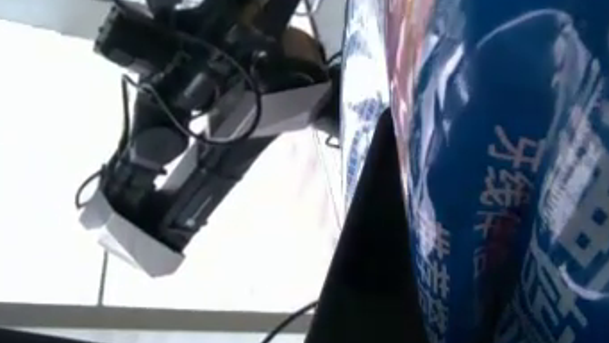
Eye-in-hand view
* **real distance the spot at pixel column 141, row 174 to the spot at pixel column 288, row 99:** 191 millimeters
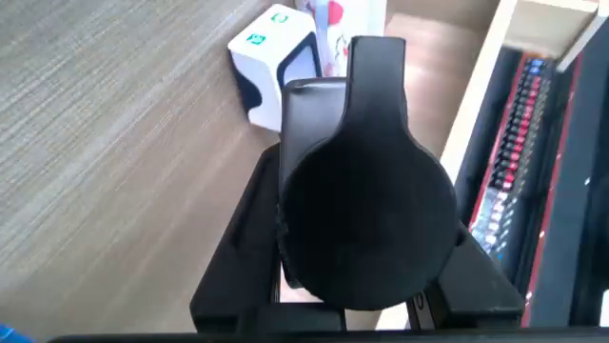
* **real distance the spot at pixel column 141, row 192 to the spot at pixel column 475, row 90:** 452 millimeters
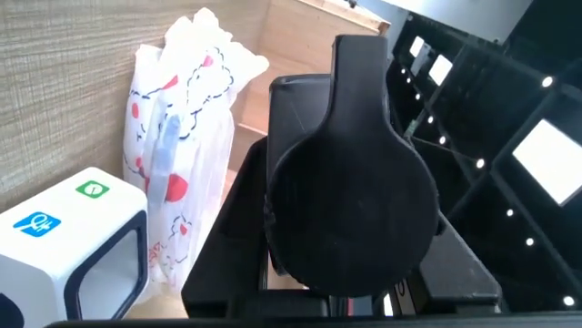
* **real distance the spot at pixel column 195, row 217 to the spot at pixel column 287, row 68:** 493 millimeters
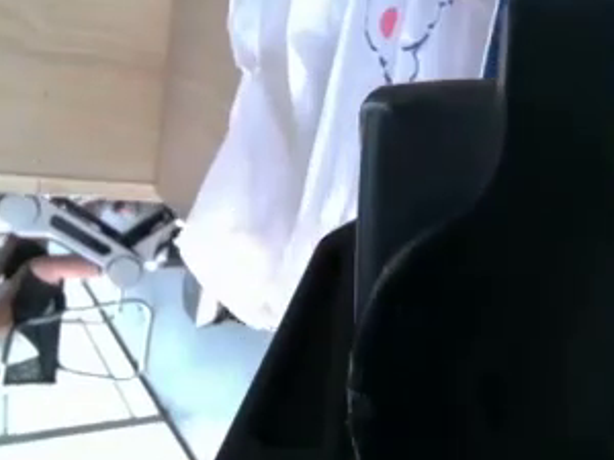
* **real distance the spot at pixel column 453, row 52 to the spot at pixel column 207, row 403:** 2473 millimeters
